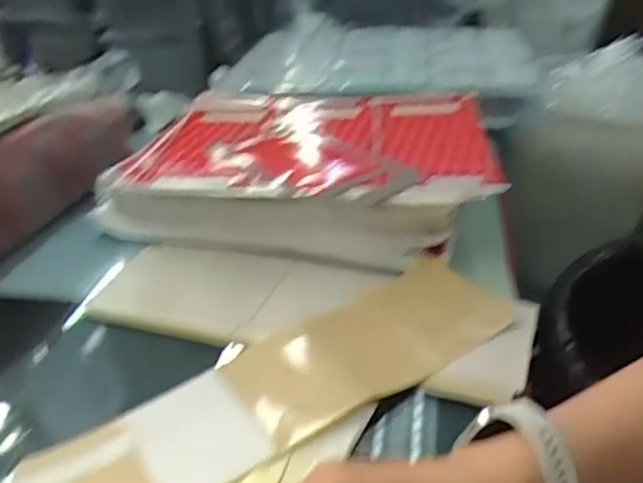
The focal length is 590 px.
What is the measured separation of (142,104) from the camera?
818mm

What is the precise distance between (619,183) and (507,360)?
133.6 centimetres

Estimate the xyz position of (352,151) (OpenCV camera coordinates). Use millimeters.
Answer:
(30, -86, 564)

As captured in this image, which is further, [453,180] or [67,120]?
[67,120]

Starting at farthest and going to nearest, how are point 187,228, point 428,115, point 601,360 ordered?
point 601,360 > point 428,115 > point 187,228

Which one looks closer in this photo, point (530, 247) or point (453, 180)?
point (453, 180)

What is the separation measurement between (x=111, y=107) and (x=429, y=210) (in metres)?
0.444

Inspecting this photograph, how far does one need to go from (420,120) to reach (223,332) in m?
0.325

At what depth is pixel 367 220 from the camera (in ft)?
1.556

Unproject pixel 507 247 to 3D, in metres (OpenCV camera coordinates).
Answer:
(0.172, 0.005, 0.545)

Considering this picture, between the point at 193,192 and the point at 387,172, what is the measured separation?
16.3 cm

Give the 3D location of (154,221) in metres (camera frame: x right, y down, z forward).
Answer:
(-0.158, -0.019, 0.558)

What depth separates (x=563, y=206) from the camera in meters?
1.496

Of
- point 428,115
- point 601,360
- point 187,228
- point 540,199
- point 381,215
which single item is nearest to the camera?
point 381,215

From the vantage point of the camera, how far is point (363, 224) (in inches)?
18.88

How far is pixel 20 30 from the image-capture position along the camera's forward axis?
33.74 inches

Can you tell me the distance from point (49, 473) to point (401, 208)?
29.8 cm

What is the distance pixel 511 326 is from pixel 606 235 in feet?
4.408

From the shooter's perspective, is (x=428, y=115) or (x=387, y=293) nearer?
(x=387, y=293)

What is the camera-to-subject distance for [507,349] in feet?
1.352

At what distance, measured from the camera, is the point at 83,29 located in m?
0.852

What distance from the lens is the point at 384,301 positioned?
471 mm

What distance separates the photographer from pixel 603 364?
815 millimetres
